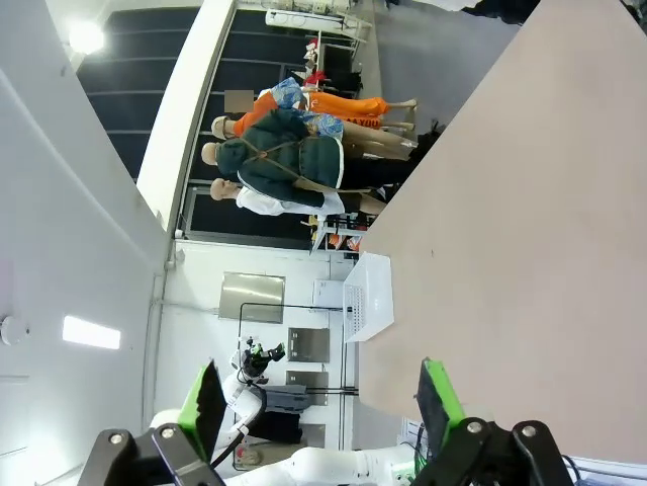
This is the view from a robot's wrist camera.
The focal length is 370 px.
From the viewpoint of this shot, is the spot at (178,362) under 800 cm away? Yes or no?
yes
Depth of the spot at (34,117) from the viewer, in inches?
57.0 in
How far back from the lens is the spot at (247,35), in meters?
5.173 m
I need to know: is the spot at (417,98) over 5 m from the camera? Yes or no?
no
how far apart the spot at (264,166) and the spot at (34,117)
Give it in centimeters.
141.1 cm
